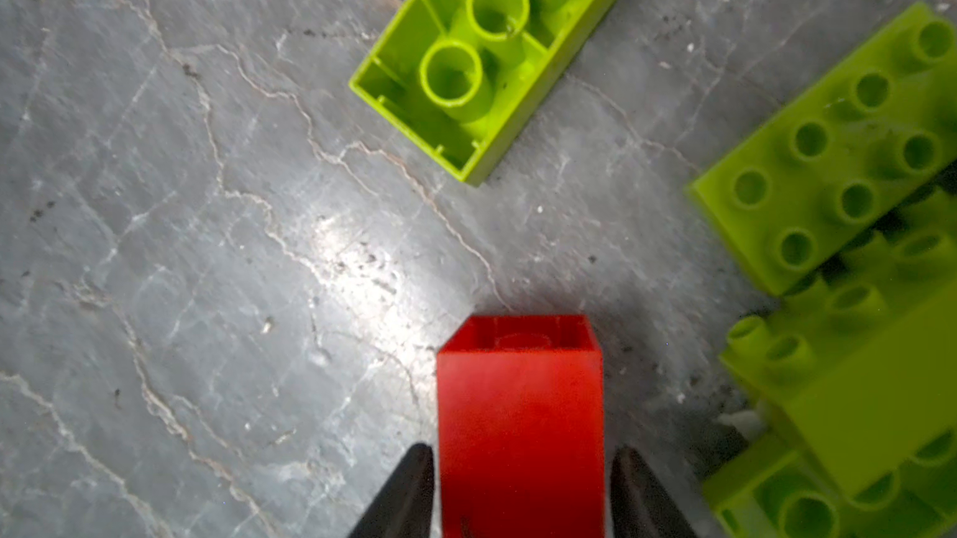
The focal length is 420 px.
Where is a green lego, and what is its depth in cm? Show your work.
Pixel: (904, 105)
Edges: (804, 92), (893, 206)
Apparent span = √((893 - 804)² + (206 - 92)²) = 145 px
Real span ≈ 3.1 cm
Depth = focal length · real span / apparent span = 420 · 3.1 / 145 = 9.0 cm
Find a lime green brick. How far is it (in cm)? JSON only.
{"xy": [887, 348], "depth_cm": 7.7}
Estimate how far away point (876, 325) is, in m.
0.08
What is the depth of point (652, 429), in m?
0.11
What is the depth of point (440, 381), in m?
0.08
